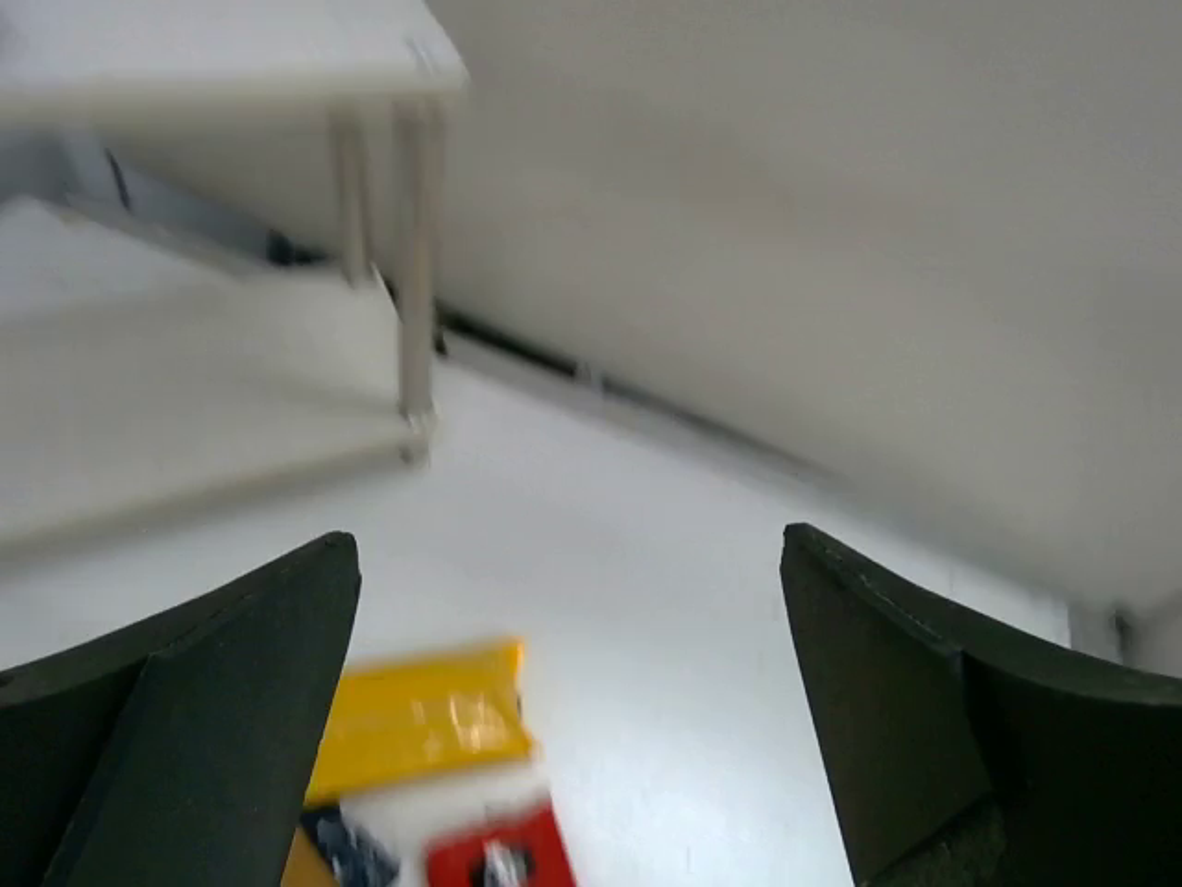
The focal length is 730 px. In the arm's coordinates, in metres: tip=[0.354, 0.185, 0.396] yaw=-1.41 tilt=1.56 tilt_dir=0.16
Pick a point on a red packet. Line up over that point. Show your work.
Red packet: at (514, 850)
Going straight down, the gripper lands at: (491, 863)
Gap right in the image ≈ 0.012 m
Gap up in the image ≈ 0.007 m
Image right, in the arm's axes = (cos(yaw), sin(yaw)) = (cos(-1.41), sin(-1.41)) = (0.160, -0.987)
Image up, in the arm's axes = (-sin(yaw), cos(yaw)) = (0.987, 0.160)
Move = gap right · image right + gap up · image up = 0.012 · (0.160, -0.987) + 0.007 · (0.987, 0.160) = (0.009, -0.011) m
Goal = tip + move = (0.354, 0.185) + (0.009, -0.011) = (0.363, 0.174) m
Distance to move = √(0.009² + (-0.011)²) = 0.014 m
Already lined up (within 0.02 m)? 0.014 < 0.02, so yes
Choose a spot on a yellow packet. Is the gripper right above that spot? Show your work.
Yellow packet: at (409, 719)
Going straight down, the gripper lands at: (491, 863)
Gap right in the image ≈ -0.060 m
Gap up in the image ≈ 0.081 m
Image right, in the arm's axes = (cos(yaw), sin(yaw)) = (cos(-1.41), sin(-1.41)) = (0.160, -0.987)
Image up, in the arm's axes = (-sin(yaw), cos(yaw)) = (0.987, 0.160)
Move = gap right · image right + gap up · image up = -0.060 · (0.160, -0.987) + 0.081 · (0.987, 0.160) = (0.070, 0.072) m
Goal = tip + move = (0.354, 0.185) + (0.070, 0.072) = (0.424, 0.257) m
Distance to move = √(0.070² + 0.072²) = 0.100 m
Lined up (within 0.02 m)? 0.100 ≥ 0.02, so no
